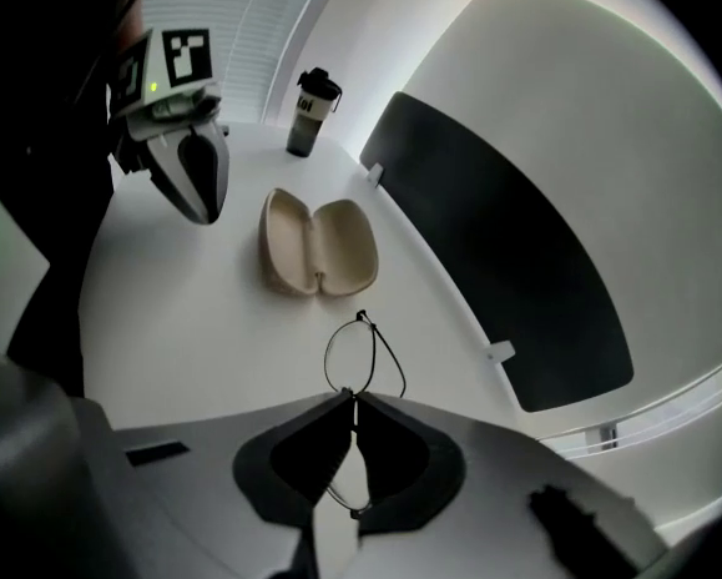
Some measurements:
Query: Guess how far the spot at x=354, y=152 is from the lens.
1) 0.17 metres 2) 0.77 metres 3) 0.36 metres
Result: 2
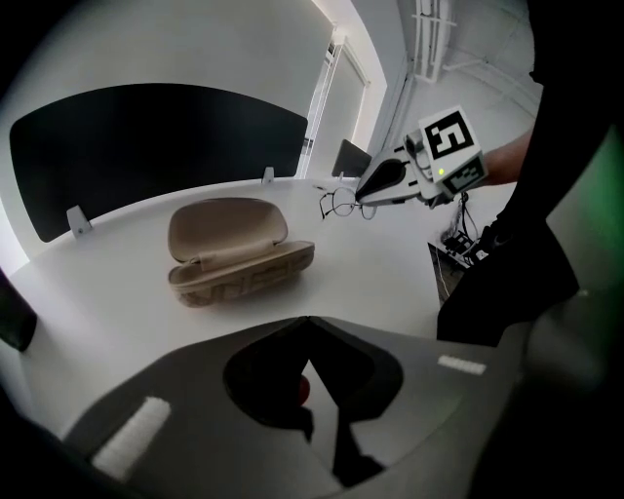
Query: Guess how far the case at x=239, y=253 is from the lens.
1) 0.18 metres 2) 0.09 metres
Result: 1
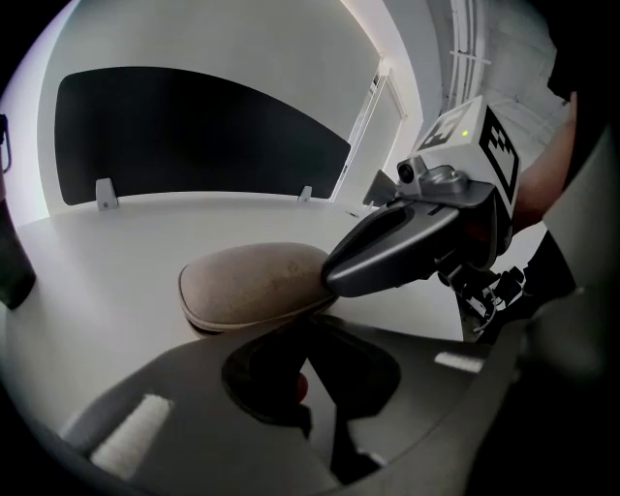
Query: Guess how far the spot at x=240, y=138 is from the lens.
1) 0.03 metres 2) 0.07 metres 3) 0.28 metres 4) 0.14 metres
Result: 3
